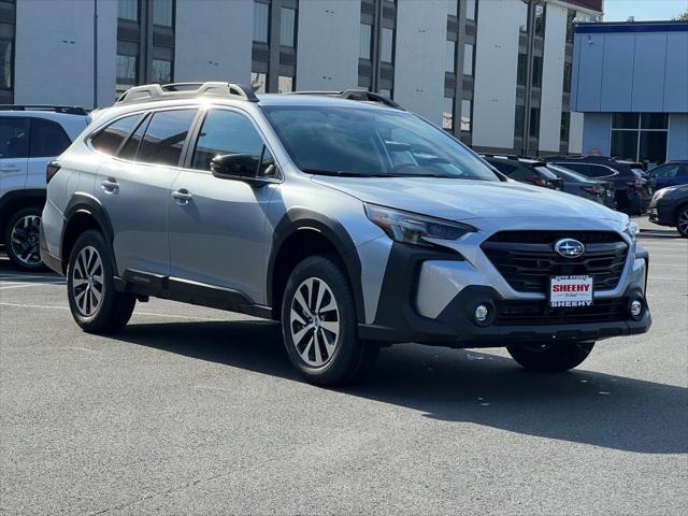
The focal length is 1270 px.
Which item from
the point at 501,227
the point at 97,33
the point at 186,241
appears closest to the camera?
the point at 501,227

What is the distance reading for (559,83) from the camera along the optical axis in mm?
79688

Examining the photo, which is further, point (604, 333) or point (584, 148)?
point (584, 148)

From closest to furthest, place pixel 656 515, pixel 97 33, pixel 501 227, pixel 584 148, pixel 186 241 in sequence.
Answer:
pixel 656 515 < pixel 501 227 < pixel 186 241 < pixel 97 33 < pixel 584 148

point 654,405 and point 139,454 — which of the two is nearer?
point 139,454

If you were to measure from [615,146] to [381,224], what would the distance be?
172 ft

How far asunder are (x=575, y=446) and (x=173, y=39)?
150 feet

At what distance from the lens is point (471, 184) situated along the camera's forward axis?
7930 mm

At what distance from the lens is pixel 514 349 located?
8.55 m

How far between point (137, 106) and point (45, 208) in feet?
4.42

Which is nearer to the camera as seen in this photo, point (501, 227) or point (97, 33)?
point (501, 227)

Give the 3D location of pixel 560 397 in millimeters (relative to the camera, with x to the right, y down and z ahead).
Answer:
(1294, 831, 7586)

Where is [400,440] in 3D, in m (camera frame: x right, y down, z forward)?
(0.28, 0.89, 6.20)

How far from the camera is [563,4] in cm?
7906

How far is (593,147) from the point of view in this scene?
58.0 metres

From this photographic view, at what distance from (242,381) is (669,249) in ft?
55.9

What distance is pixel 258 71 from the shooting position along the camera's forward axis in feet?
180

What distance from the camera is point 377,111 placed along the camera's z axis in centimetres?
893

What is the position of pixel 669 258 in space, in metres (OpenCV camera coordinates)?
(5.31, 0.01, 20.75)

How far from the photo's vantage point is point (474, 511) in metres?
4.96

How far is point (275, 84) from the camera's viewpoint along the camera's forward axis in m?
55.6

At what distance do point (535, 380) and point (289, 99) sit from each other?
2521mm

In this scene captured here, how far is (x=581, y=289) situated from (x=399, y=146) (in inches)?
71.7
